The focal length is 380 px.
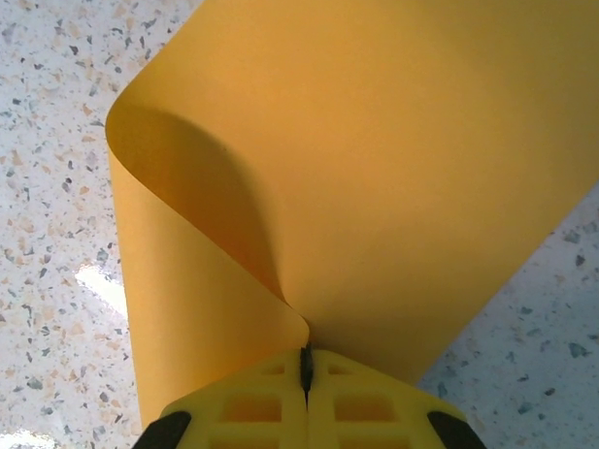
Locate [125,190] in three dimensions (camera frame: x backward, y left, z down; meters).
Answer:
(-0.097, 0.044, -0.009)

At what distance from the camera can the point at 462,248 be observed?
8.8cm

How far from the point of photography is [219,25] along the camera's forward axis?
0.310 ft

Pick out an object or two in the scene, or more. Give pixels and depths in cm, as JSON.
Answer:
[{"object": "sheet", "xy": [380, 159], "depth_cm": 9.0}, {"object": "bench", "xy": [40, 139], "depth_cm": 10.2}]

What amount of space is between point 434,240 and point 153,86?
0.080m

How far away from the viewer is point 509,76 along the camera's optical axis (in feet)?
0.278

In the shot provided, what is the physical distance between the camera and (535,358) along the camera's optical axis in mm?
88

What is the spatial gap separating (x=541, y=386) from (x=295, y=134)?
0.276 feet

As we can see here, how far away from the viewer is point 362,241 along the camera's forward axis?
3.59 inches

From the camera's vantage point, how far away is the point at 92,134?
10.0cm

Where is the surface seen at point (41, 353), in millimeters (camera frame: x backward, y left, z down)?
(-104, 71, 36)

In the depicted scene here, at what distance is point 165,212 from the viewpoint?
0.309ft

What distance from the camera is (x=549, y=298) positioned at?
0.088 meters

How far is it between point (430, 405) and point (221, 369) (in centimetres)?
5.2
